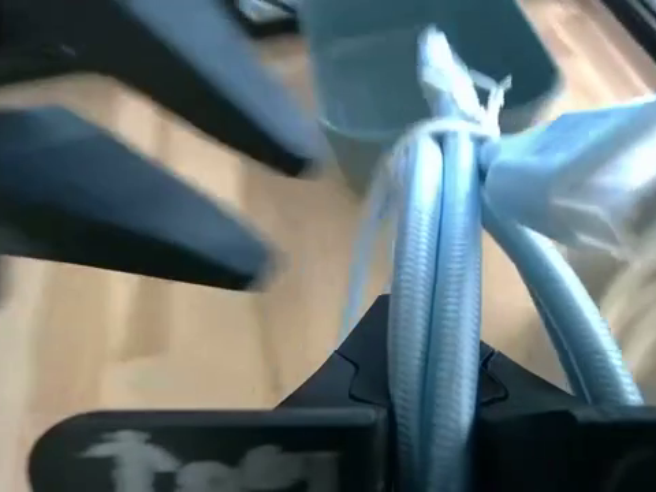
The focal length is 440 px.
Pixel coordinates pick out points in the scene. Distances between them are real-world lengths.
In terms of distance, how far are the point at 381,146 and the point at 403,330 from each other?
0.639 feet

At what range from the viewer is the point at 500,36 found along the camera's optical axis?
307mm

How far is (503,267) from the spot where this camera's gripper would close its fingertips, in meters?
0.192

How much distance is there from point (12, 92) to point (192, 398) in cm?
34.1

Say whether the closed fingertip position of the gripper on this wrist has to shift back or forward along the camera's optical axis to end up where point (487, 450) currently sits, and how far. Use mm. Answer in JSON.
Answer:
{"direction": "back", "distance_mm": 50}

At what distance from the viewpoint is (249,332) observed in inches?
10.98

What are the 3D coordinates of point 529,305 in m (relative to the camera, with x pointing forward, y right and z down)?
(0.262, 0.124, 0.036)

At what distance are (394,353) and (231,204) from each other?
0.277 metres

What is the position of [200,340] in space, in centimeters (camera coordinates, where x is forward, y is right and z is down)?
(28.1, -7.8, 5.8)

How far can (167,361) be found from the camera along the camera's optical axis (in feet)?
0.908

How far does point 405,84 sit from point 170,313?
245 millimetres

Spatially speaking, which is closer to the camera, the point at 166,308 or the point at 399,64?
the point at 166,308

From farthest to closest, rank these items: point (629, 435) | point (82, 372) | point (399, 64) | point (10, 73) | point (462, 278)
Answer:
point (10, 73) > point (399, 64) > point (82, 372) > point (462, 278) > point (629, 435)

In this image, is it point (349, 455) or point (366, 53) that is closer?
point (349, 455)

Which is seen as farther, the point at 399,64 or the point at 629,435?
the point at 399,64

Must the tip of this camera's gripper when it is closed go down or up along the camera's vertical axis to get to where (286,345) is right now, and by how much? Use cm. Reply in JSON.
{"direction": "down", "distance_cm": 4.1}

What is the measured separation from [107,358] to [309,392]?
260 millimetres

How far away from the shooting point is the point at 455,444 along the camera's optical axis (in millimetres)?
59

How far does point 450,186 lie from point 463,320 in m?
0.027

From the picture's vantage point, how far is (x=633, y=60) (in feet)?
1.149

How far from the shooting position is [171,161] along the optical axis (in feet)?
1.166

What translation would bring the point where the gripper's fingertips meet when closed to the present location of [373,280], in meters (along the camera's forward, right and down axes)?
(0.177, 0.010, 0.004)

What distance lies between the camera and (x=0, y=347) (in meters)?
0.295

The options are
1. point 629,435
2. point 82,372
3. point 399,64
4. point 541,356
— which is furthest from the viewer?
point 399,64

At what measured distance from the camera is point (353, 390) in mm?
63

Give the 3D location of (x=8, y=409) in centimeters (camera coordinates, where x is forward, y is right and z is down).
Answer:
(27.5, -18.5, 9.5)

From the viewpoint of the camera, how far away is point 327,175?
0.332 meters
